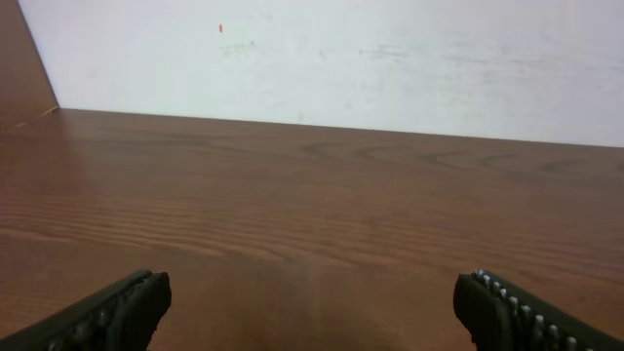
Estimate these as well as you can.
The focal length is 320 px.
less depth (point (322, 253) vs point (459, 192)): point (322, 253)
point (115, 165) camera distance: 467 mm
point (391, 78) farther than point (107, 191) by: 145 mm
point (507, 225) camera range: 386 mm
point (477, 178) camera distance: 477 mm
true distance point (322, 253) to point (459, 192): 232 mm
